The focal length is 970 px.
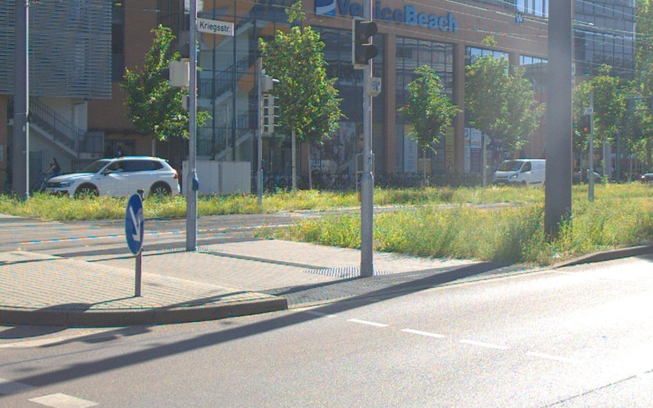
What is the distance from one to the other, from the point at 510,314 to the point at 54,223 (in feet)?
53.5

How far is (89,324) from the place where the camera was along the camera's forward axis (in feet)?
29.3

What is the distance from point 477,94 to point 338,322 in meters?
34.2

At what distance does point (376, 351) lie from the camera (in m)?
7.88

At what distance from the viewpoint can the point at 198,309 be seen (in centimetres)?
927

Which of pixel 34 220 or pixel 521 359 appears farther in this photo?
pixel 34 220

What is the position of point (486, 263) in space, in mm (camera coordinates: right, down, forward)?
(2282, 808, 13788)

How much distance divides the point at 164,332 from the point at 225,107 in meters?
51.2

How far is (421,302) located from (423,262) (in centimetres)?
355

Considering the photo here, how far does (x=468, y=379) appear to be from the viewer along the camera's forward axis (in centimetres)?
685

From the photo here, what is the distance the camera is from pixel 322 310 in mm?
9934

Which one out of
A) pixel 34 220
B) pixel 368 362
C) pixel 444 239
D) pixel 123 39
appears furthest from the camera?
pixel 123 39

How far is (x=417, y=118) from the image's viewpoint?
5816cm

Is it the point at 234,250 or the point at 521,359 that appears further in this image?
the point at 234,250

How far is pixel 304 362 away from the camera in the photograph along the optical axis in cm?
738

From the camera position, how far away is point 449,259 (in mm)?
14370

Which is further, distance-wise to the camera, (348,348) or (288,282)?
(288,282)

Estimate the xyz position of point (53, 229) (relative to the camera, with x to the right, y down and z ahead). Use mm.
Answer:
(-5958, 528, 21591)

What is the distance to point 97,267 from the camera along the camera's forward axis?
39.7ft

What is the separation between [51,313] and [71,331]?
20.4 inches

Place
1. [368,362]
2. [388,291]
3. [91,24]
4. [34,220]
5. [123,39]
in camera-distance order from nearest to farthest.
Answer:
[368,362]
[388,291]
[34,220]
[91,24]
[123,39]

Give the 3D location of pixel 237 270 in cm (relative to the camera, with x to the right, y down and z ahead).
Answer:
(-115, 82, 1271)

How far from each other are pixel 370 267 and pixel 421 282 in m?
0.90
